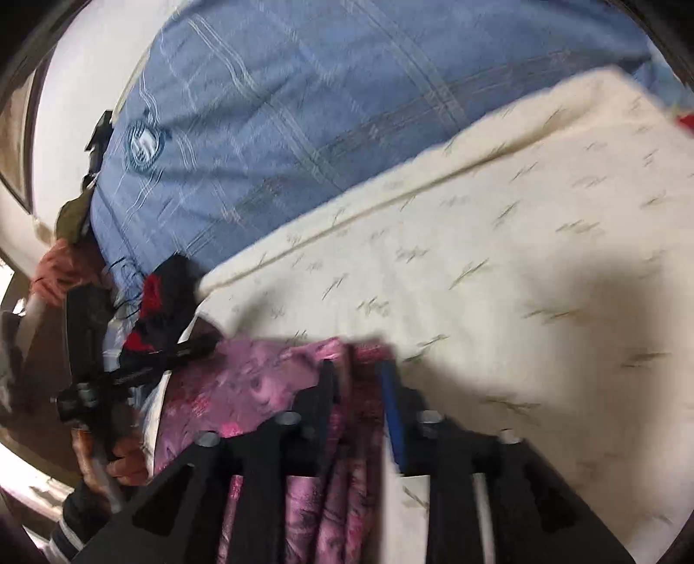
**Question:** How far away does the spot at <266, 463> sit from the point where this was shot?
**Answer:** 6.0 cm

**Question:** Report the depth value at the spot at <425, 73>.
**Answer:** 17.8 cm

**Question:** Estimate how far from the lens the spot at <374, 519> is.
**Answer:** 9.2 cm

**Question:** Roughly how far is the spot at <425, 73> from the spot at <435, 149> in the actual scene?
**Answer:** 8.0 cm

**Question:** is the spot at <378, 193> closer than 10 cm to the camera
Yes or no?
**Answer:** No

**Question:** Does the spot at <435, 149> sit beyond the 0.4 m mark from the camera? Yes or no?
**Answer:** No

